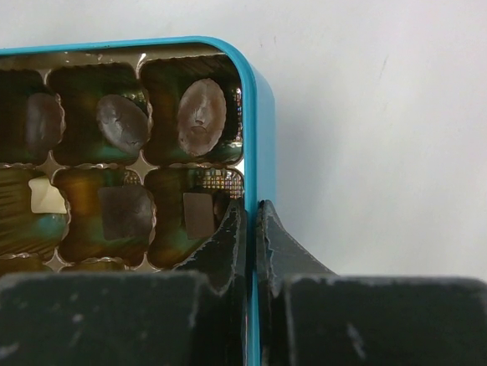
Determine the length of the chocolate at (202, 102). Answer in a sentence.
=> I'd say 33 mm.
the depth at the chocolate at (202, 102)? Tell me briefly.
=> 160 mm or so.
